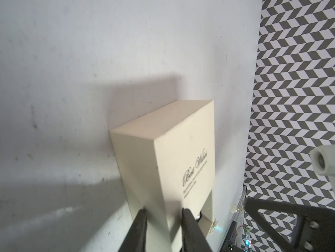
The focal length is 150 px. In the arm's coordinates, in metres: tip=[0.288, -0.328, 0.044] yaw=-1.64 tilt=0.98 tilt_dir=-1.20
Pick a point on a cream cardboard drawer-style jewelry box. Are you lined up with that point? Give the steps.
Cream cardboard drawer-style jewelry box: at (180, 147)
Going straight down, the gripper lands at: (153, 210)
Gap right in the picture: about 0.009 m
Gap up in the picture: about 0.038 m
Picture right, in the arm's axes = (cos(yaw), sin(yaw)) = (cos(-1.64), sin(-1.64)) = (-0.069, -0.998)
Picture up, in the arm's axes = (-sin(yaw), cos(yaw)) = (0.998, -0.069)
Move = gap right * picture right + gap up * picture up = 0.009 * (-0.069, -0.998) + 0.038 * (0.998, -0.069) = (0.037, -0.012) m
Target = tip + move = (0.288, -0.328) + (0.037, -0.012) = (0.325, -0.340) m
Distance to move = sqrt(0.037^2 + (-0.012)^2) = 0.039 m
Lined up (within 0.02 m)? 0.039 >= 0.02, so no
